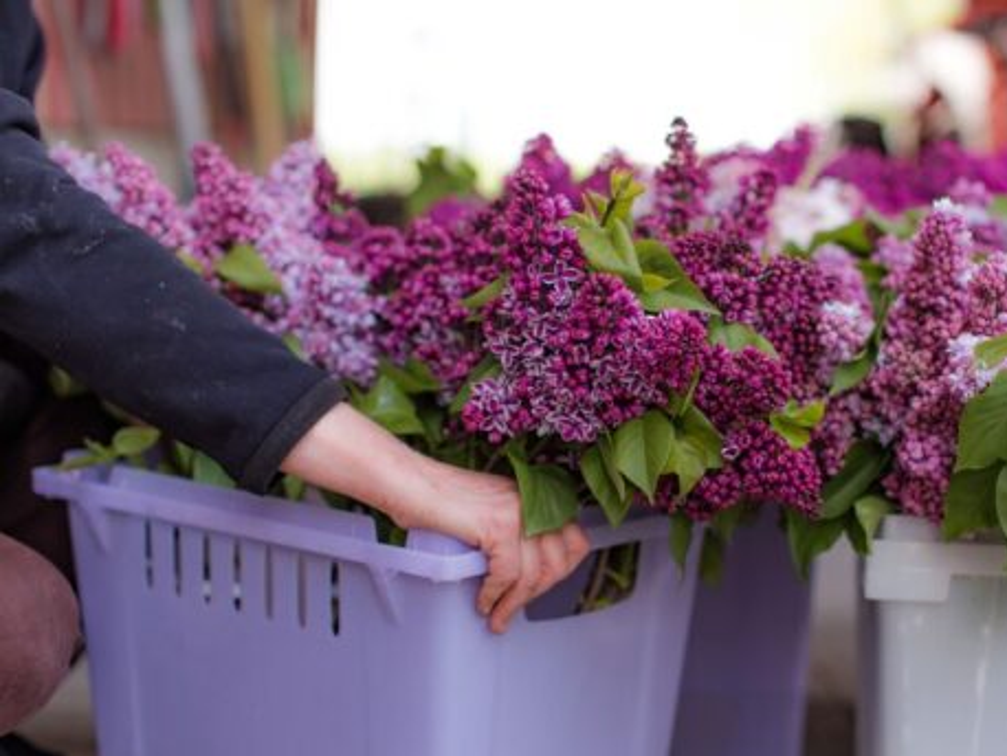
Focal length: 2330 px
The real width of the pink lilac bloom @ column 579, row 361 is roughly 0.15m.
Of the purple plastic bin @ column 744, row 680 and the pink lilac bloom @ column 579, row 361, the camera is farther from the purple plastic bin.
